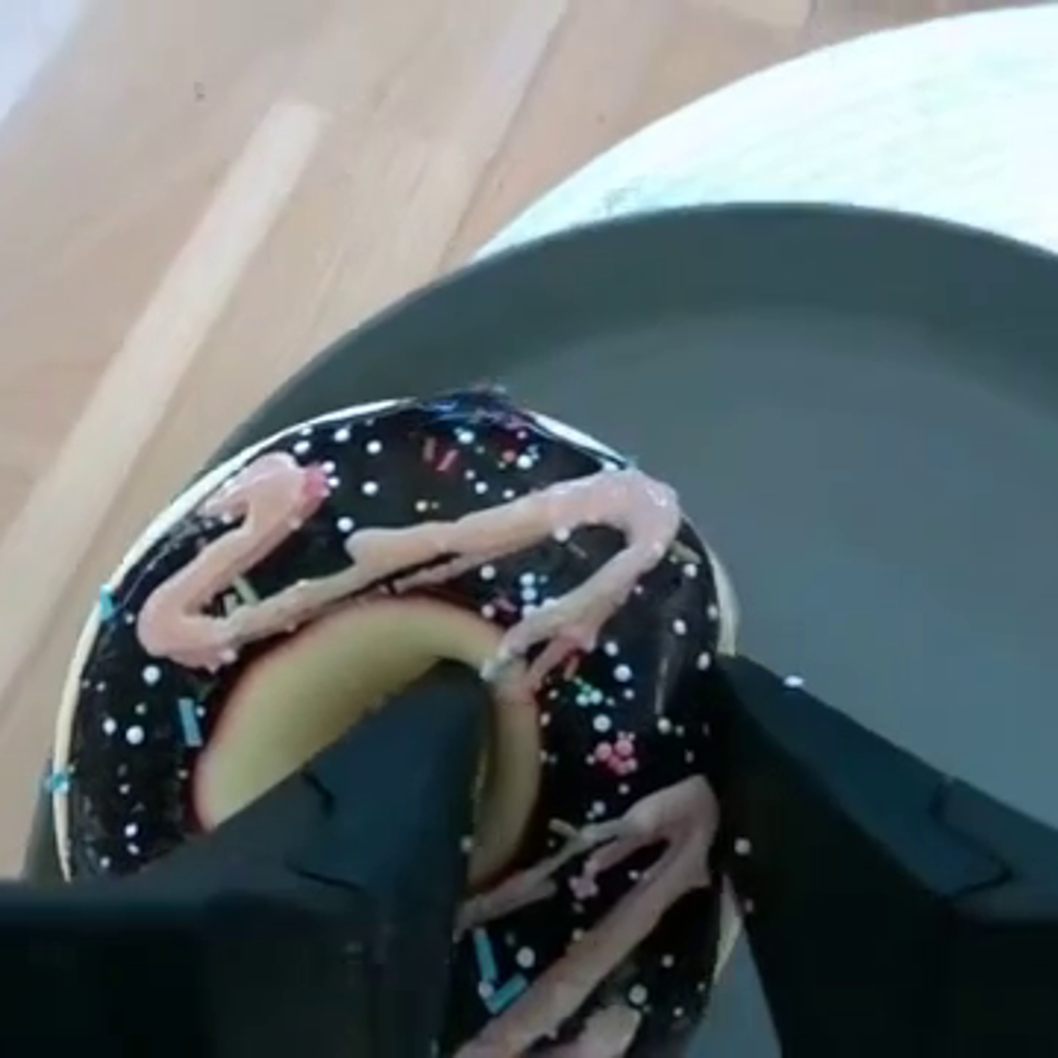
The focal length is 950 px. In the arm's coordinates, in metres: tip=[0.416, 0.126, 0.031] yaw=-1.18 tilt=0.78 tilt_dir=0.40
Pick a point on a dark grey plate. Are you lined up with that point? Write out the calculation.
Dark grey plate: at (1030, 530)
Spot straight below the gripper: (596, 704)
Offset right in the picture ≈ 0.070 m
Offset up in the picture ≈ 0.034 m
Picture right, in the arm's axes = (cos(yaw), sin(yaw)) = (cos(-1.18), sin(-1.18)) = (0.381, -0.925)
Picture up, in the arm's axes = (-sin(yaw), cos(yaw)) = (0.925, 0.381)
Move = offset right · picture right + offset up · picture up = 0.070 · (0.381, -0.925) + 0.034 · (0.925, 0.381) = (0.058, -0.052) m
Target = tip + move = (0.416, 0.126) + (0.058, -0.052) = (0.474, 0.074) m
Distance to move = √(0.058² + (-0.052)²) = 0.078 m
Lined up (within 0.02 m)? 0.078 ≥ 0.02, so no
